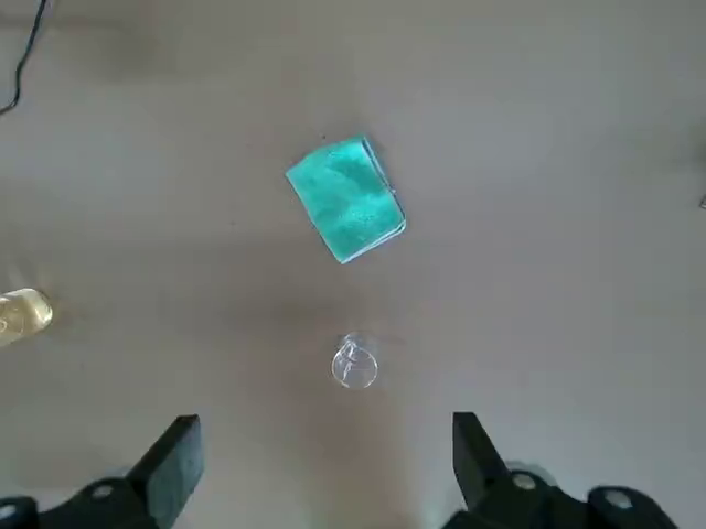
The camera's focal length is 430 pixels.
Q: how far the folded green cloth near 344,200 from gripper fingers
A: About 441 millimetres.
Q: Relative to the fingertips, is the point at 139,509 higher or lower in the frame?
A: Lower.
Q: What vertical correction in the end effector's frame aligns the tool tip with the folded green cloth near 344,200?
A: Up: 94 millimetres.
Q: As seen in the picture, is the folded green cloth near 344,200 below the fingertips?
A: No.
